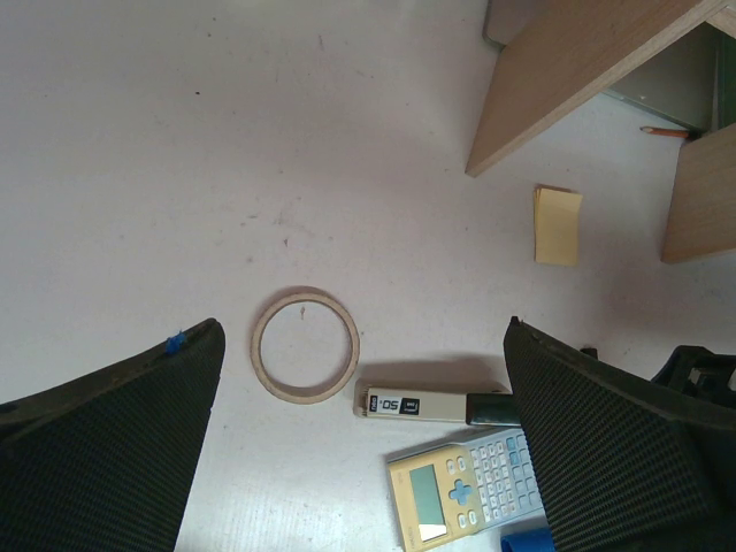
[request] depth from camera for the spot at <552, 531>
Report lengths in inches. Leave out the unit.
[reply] 4.3
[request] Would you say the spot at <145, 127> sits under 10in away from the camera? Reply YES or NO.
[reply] NO
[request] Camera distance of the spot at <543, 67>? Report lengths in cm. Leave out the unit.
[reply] 36.3
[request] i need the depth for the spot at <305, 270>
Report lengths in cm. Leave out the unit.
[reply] 39.5
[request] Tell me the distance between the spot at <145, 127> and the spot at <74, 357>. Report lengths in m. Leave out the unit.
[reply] 0.194
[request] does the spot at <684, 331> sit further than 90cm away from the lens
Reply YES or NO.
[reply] NO
